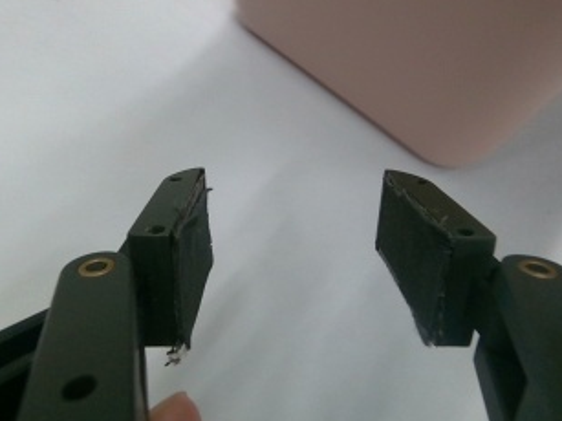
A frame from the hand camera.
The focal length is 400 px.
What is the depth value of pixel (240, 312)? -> Somewhere near 5.8 inches.
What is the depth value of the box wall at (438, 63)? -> Somewhere near 5.6 inches.
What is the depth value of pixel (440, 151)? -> Somewhere near 6.8 inches.
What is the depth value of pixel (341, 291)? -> Somewhere near 6.1 inches.
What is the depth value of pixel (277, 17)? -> Somewhere near 7.2 inches.
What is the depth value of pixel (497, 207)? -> Somewhere near 7.1 inches.
